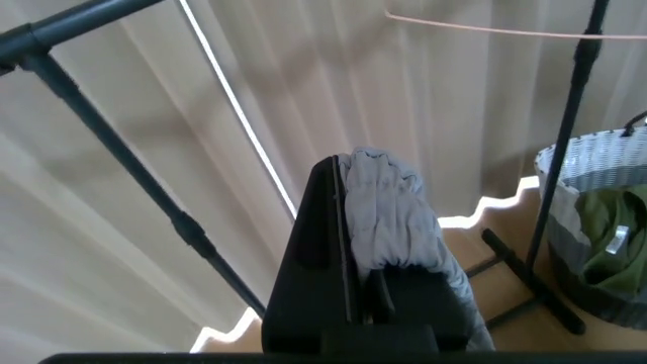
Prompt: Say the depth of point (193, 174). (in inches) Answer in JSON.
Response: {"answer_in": 30.4}

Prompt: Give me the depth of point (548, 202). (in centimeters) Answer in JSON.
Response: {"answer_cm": 79.3}

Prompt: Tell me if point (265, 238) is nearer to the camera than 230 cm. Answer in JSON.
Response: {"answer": true}

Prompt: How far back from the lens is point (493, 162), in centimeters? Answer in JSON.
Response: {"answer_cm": 106.7}

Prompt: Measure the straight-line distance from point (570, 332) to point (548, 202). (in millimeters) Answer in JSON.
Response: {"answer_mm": 425}

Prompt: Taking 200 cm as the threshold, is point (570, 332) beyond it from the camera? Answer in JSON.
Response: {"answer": false}

